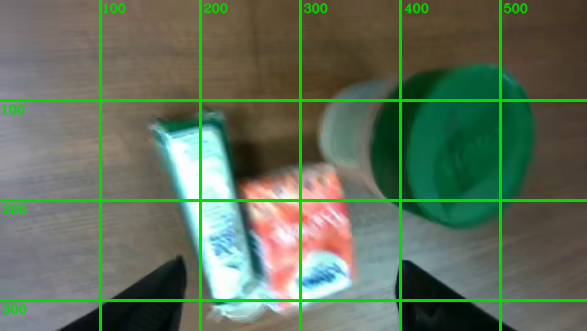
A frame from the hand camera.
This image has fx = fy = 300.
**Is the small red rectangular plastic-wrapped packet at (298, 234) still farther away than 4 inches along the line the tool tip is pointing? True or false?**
false

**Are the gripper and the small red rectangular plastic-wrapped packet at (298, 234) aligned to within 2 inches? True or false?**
true

